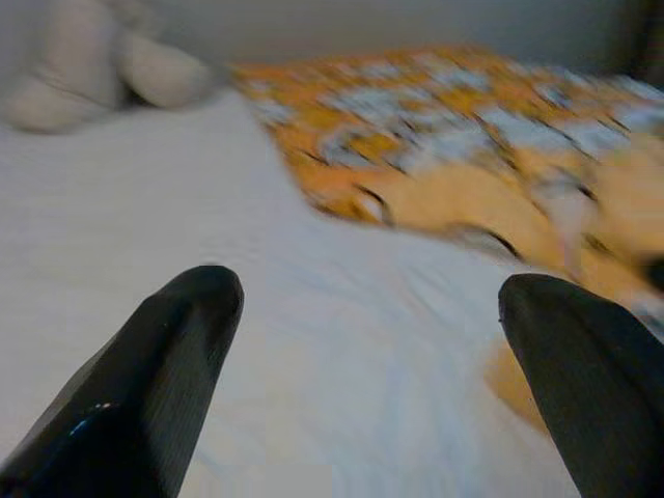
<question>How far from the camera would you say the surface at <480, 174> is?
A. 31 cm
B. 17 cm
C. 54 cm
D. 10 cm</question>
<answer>C.</answer>
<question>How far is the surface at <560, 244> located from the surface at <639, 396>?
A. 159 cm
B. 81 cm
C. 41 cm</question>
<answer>C.</answer>
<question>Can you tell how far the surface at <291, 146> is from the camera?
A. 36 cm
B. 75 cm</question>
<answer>B.</answer>
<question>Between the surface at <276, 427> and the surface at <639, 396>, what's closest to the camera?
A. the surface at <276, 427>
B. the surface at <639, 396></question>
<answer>B.</answer>
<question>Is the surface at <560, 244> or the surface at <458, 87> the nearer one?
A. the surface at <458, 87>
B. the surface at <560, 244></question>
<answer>B.</answer>
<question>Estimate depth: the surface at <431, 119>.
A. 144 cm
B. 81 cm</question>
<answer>B.</answer>
